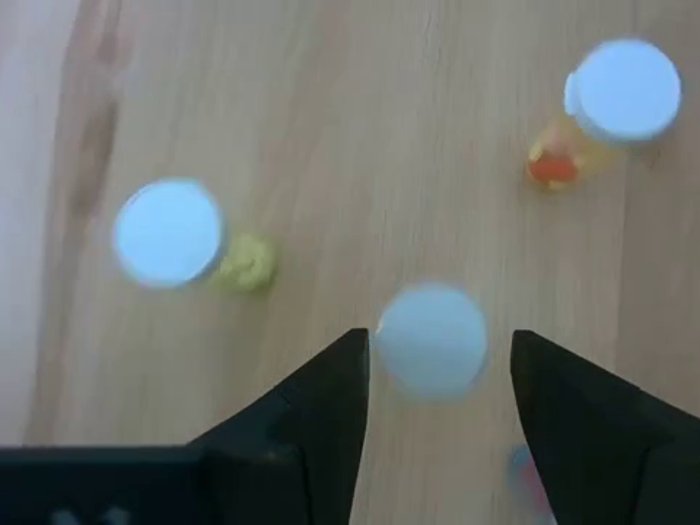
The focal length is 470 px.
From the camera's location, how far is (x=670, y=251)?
0.202 metres

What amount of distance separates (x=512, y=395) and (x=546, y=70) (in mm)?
123

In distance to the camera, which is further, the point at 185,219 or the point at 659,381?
the point at 659,381

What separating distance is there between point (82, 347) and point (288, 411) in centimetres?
19.5

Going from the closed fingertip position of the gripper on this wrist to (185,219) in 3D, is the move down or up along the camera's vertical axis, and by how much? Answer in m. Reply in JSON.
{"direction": "up", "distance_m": 0.030}

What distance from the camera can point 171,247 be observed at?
11.6cm

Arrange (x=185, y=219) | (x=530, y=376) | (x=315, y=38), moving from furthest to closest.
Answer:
(x=315, y=38) > (x=185, y=219) > (x=530, y=376)

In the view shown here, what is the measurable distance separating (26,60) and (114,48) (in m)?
0.043

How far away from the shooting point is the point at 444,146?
0.573 feet

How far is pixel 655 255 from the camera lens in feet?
0.664

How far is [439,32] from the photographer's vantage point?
180 mm

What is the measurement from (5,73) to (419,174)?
0.214m

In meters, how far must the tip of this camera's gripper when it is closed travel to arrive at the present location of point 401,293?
0.063

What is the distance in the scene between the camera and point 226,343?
0.573ft

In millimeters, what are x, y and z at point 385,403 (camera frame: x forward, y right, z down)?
(166, 13, 50)

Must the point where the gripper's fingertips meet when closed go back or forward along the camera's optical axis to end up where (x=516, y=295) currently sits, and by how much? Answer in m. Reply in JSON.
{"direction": "forward", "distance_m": 0.058}

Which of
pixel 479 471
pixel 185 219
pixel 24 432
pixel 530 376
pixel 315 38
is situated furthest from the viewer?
pixel 24 432

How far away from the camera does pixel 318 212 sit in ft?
0.579

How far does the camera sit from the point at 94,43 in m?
0.244

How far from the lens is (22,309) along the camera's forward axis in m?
0.232

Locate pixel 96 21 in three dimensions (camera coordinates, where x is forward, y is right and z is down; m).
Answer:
(0.245, -0.123, -0.118)

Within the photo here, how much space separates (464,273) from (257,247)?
75 mm

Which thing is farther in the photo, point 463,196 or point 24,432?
point 24,432

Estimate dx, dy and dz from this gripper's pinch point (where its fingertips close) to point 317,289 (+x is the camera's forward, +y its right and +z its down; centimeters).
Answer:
(6.6, -3.3, -1.0)

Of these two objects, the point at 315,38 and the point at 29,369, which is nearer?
the point at 315,38

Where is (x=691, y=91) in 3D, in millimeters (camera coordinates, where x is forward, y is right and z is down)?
(209, 164, -82)

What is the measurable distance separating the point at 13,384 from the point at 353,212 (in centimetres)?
17.9
